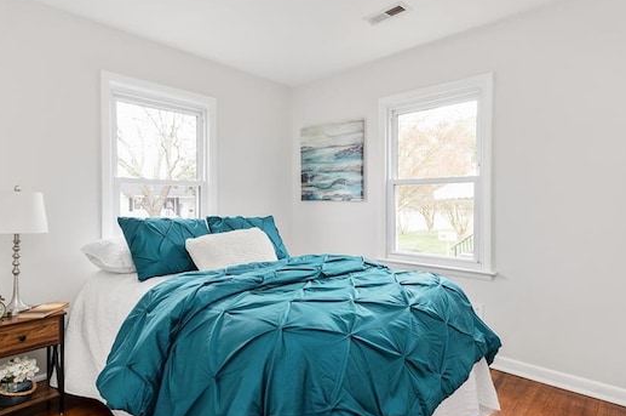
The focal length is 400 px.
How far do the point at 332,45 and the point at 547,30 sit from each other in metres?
1.50

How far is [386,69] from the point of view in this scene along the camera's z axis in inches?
137

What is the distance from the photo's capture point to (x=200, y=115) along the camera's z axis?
11.5 feet

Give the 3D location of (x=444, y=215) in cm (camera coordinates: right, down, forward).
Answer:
(106, 6, 322)

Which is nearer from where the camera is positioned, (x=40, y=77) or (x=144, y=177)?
(x=40, y=77)

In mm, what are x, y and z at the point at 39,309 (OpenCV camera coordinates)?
(-1552, 576, 2227)

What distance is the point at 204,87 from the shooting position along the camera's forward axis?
343 centimetres

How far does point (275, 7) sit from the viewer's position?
8.43 ft

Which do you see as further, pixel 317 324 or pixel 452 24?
pixel 452 24

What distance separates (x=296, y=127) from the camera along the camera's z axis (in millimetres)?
4251

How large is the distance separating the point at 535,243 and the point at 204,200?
2.59 meters

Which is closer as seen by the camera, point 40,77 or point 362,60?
point 40,77

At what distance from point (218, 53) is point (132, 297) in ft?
7.06

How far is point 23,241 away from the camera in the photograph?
239cm

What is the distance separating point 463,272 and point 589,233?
844mm

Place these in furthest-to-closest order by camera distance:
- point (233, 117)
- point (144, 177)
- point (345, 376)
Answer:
1. point (233, 117)
2. point (144, 177)
3. point (345, 376)

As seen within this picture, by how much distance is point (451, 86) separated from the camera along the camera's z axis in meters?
3.08

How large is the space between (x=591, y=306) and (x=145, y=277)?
2.73 metres

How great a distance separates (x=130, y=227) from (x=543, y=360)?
284 centimetres

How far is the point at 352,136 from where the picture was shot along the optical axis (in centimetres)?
374

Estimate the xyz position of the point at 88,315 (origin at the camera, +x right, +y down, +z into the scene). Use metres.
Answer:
(-1.31, 0.63, 2.31)

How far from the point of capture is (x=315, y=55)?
339cm

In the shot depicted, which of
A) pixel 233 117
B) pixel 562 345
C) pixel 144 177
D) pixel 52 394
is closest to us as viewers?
pixel 52 394
